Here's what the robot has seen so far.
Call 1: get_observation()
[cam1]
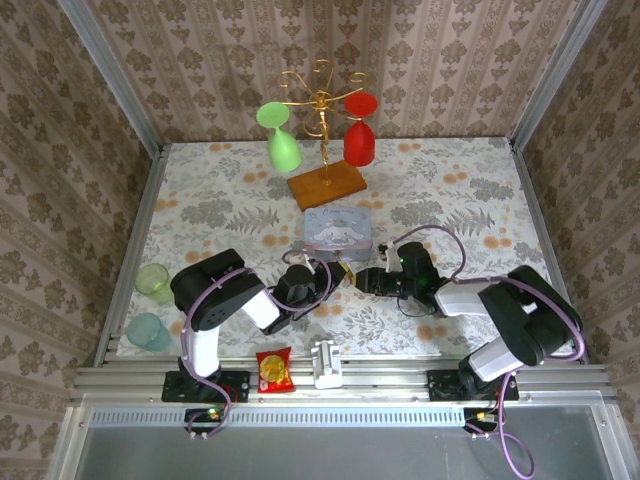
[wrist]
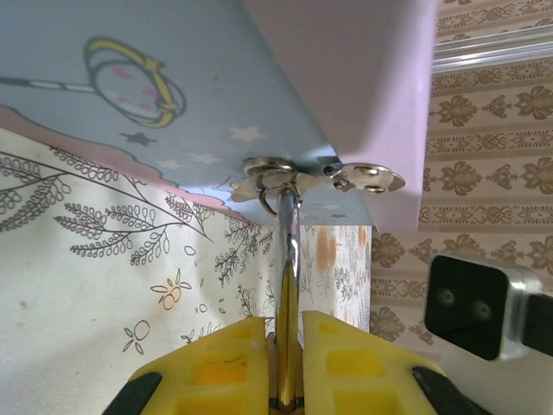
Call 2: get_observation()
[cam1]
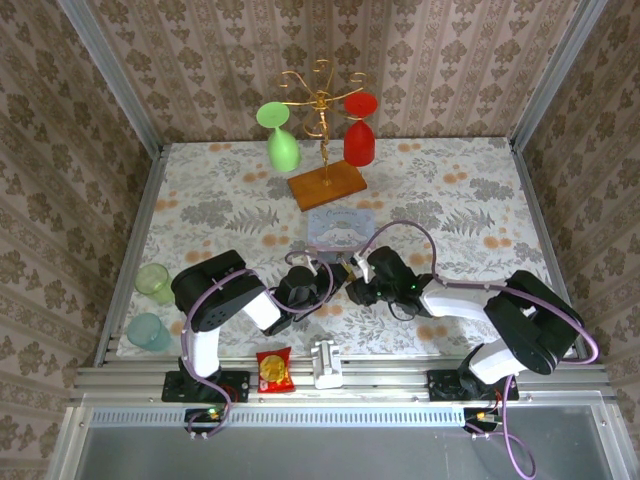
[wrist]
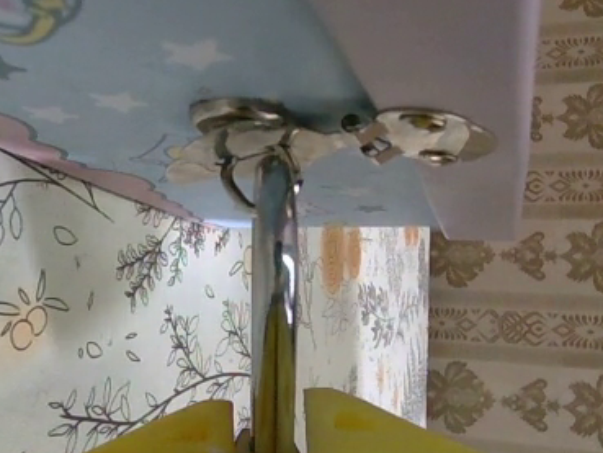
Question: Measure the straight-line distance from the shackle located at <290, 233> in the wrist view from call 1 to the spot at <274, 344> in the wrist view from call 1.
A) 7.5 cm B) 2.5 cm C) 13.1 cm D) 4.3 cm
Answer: B)

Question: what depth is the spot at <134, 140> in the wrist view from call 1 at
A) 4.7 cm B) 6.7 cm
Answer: B)

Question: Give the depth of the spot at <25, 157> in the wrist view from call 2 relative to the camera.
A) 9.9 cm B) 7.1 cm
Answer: A)

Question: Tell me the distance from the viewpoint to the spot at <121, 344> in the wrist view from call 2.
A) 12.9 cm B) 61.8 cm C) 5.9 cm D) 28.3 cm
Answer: A)

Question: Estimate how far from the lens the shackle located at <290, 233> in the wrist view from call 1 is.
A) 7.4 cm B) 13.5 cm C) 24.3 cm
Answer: A)

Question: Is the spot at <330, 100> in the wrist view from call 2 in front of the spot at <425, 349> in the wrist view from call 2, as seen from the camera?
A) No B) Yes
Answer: B)

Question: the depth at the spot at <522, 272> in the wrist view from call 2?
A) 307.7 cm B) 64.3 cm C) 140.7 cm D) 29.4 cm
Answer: B)

